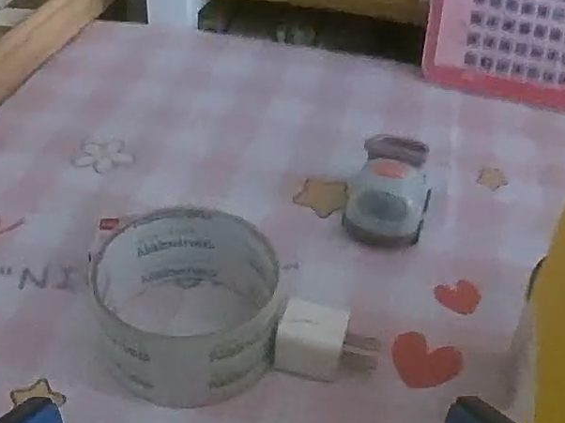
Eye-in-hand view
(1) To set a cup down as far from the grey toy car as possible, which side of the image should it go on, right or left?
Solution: Left
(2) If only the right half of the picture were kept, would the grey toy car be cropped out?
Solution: No
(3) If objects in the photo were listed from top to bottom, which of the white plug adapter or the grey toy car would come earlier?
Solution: The grey toy car
